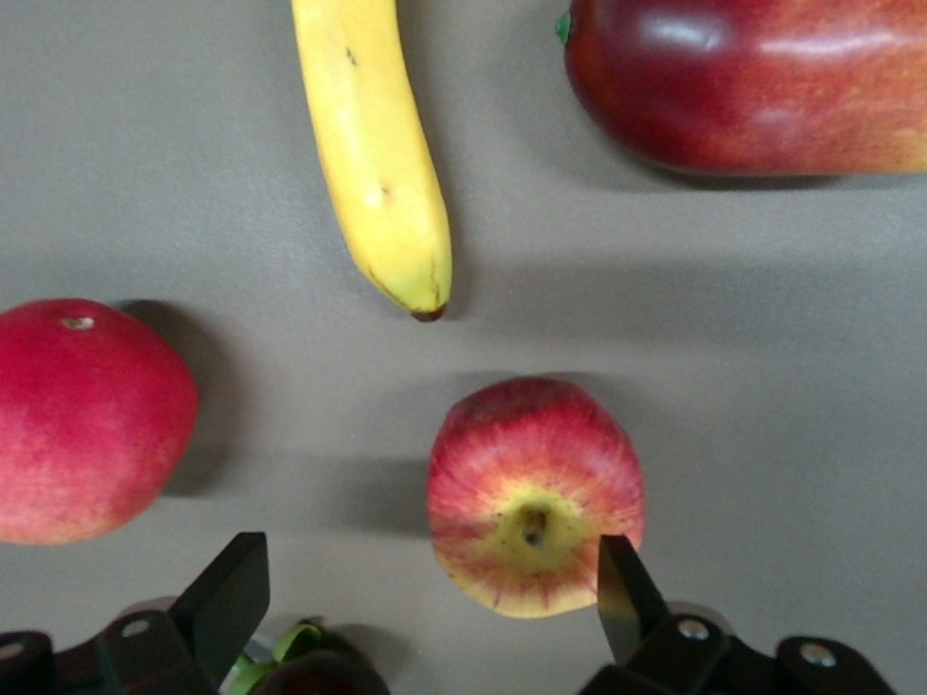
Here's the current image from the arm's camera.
Lateral offset, tool tip to the red-pink round fruit? (in centimeters) Leave out the unit. Count right as positive.

-10.1

To center the apple on the gripper's axis, what sideways and vertical motion is required? (in centimeters) Leave out the unit. Use signs: + is right and down.

3.0, -2.3

What is the vertical displacement of the red-pink round fruit from the gripper axis in the gripper's frame? (in centimeters) Leave out the unit. Positive means down.

-4.3

